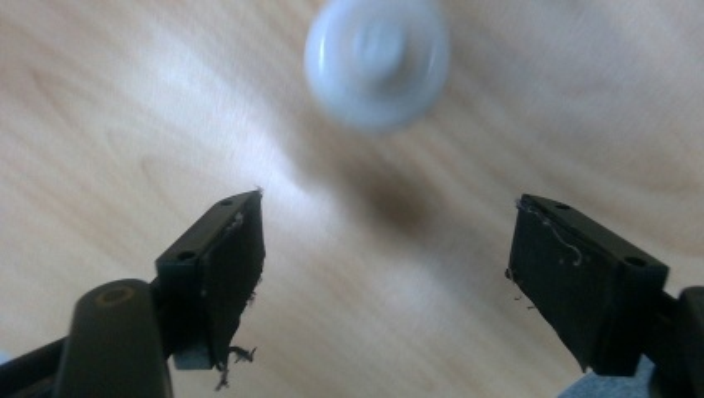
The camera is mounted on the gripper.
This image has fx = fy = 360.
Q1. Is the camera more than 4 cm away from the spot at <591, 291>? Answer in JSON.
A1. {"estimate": true}

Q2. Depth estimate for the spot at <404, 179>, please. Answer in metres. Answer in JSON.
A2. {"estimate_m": 0.134}

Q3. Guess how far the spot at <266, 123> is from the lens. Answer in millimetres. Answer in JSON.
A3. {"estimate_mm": 129}

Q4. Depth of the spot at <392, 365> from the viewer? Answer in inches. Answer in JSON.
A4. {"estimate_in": 6.3}

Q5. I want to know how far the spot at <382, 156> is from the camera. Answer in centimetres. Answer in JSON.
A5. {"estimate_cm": 13.1}

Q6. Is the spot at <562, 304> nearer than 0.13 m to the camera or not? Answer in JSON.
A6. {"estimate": true}

